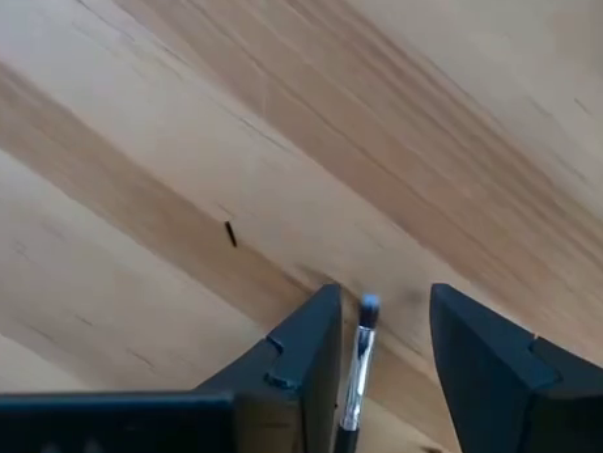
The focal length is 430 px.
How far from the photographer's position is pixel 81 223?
0.11 meters

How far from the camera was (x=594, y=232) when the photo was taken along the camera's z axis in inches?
3.97

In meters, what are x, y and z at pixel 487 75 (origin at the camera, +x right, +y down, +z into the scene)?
(0.043, -0.035, 0.094)

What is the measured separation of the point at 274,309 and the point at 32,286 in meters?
0.06

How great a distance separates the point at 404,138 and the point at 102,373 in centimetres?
10.0

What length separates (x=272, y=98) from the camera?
0.10 meters

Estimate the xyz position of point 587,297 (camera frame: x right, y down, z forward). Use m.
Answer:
(0.077, 0.019, 0.105)

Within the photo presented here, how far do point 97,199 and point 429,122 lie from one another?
81 millimetres

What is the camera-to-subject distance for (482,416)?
7.2cm

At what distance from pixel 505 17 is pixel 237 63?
0.200 ft

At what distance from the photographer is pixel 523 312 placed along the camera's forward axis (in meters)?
0.11

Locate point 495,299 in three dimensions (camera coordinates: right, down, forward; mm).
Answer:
(51, 19, 107)

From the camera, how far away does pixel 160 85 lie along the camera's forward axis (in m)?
0.10

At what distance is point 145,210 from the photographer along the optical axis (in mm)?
107

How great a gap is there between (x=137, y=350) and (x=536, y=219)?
0.11 metres

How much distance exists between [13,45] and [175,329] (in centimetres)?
7.4

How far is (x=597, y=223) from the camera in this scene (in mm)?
100

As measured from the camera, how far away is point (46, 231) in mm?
110
